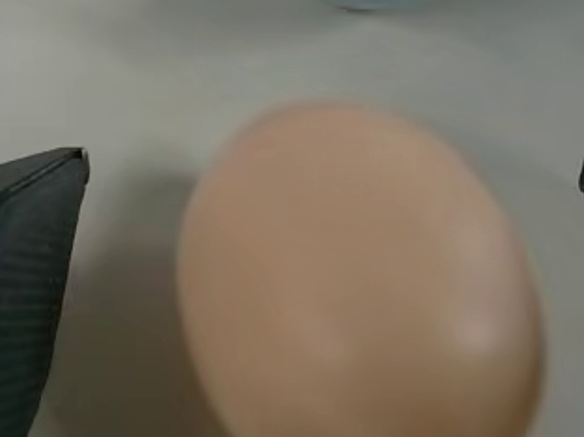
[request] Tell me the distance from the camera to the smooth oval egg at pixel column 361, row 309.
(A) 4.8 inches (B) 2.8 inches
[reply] (B)
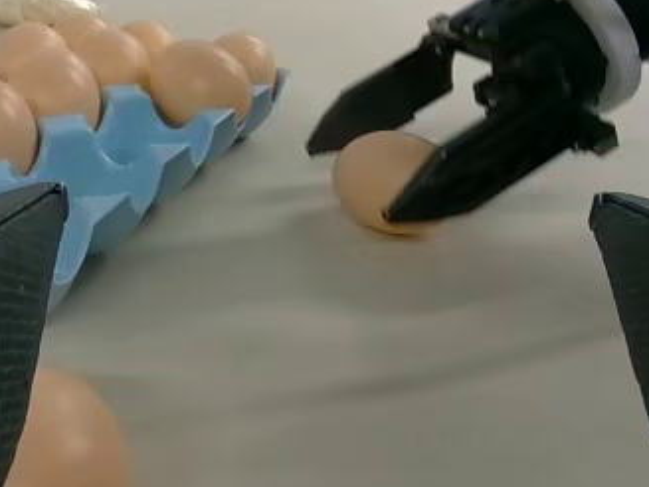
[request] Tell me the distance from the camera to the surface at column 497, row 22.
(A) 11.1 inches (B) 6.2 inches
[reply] (A)
